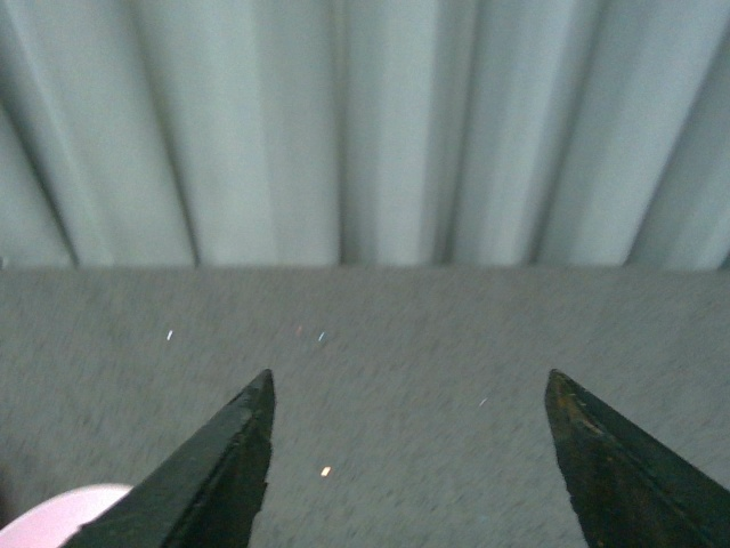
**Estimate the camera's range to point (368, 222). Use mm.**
529 mm

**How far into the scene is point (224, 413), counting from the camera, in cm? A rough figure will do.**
8 cm

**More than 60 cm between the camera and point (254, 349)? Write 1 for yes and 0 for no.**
0

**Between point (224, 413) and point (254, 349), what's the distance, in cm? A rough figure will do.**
38 cm

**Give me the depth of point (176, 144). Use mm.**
456 mm

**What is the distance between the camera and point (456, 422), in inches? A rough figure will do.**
15 in

